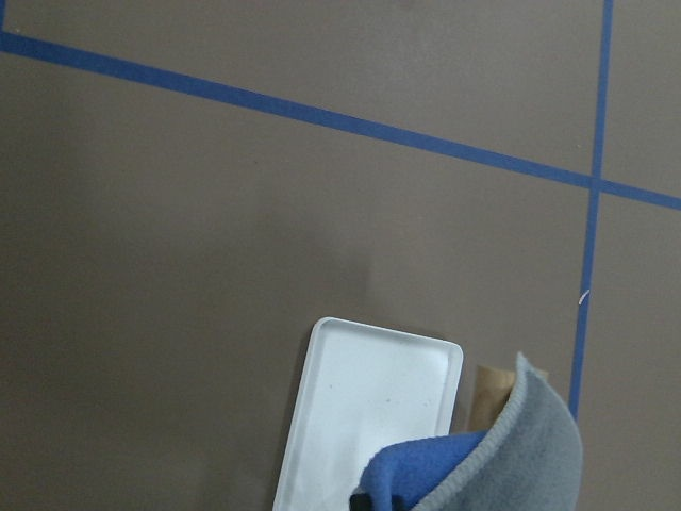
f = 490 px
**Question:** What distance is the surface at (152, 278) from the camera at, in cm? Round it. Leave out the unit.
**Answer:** 27

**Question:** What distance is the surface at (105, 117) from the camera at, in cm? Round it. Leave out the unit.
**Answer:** 26

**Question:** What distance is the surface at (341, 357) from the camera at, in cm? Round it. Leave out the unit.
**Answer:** 31

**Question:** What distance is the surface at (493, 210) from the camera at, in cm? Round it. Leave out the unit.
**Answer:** 35

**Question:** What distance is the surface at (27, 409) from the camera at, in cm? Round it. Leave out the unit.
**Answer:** 25

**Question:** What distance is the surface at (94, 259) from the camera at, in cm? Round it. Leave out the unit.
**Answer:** 26

